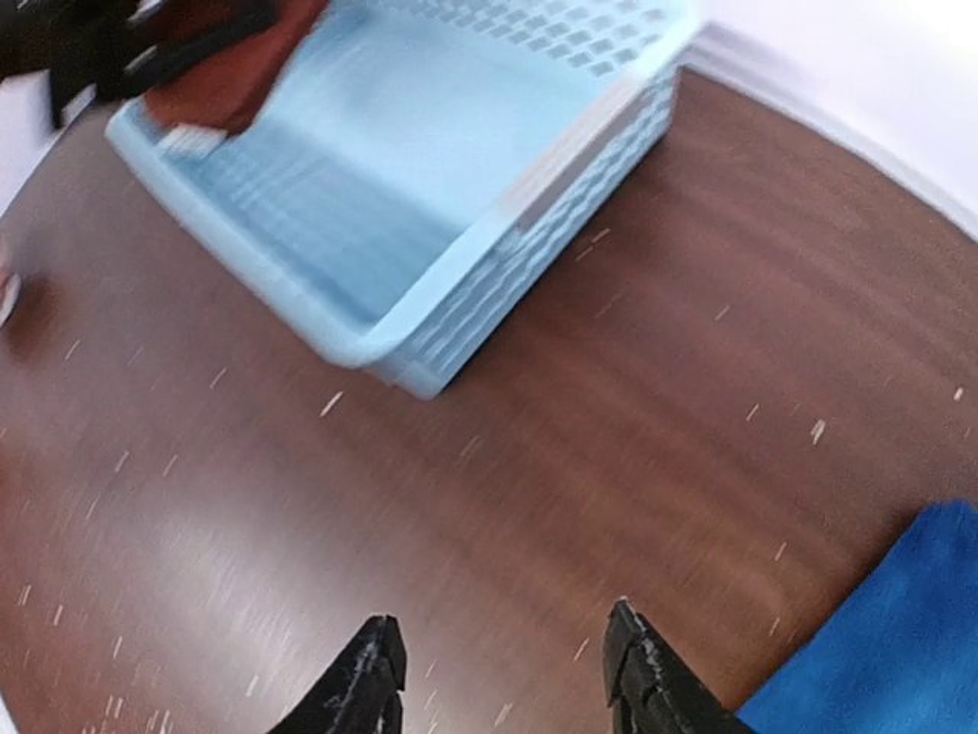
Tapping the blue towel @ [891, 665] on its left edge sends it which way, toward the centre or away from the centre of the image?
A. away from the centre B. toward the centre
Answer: A.
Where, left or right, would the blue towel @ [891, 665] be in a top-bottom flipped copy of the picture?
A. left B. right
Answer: B.
